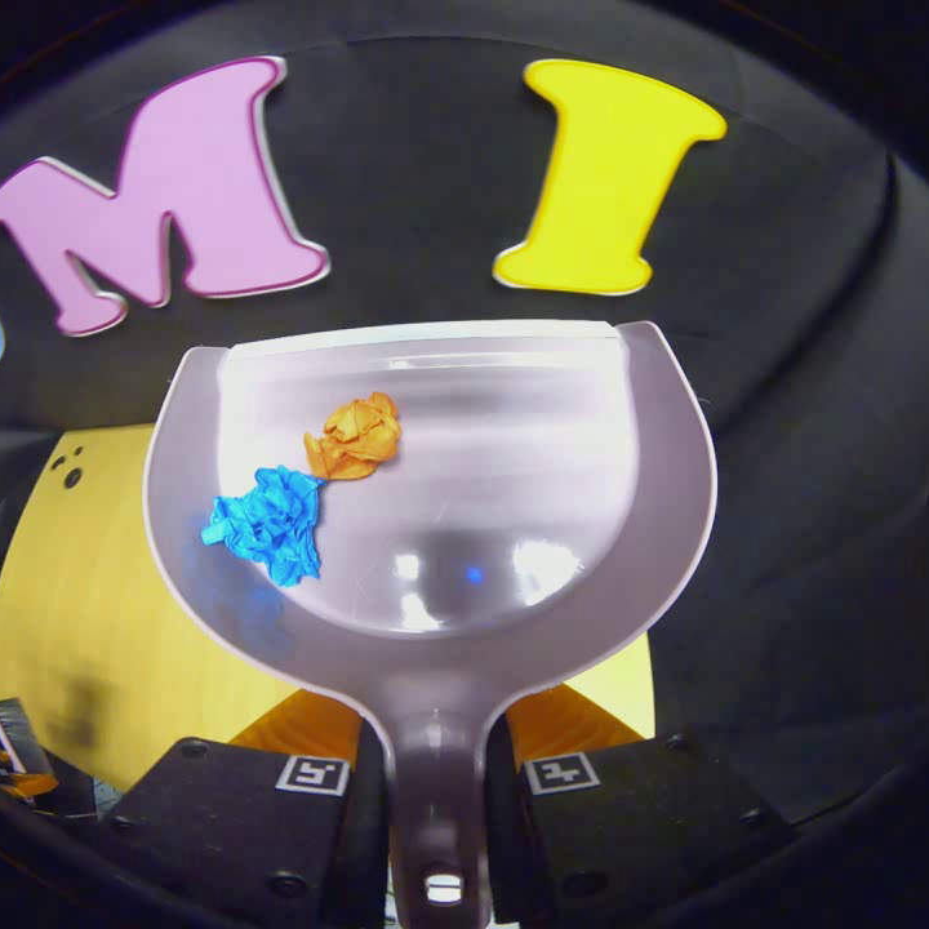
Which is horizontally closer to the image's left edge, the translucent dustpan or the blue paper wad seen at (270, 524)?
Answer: the blue paper wad
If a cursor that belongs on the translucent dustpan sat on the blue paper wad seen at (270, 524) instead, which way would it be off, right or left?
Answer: left
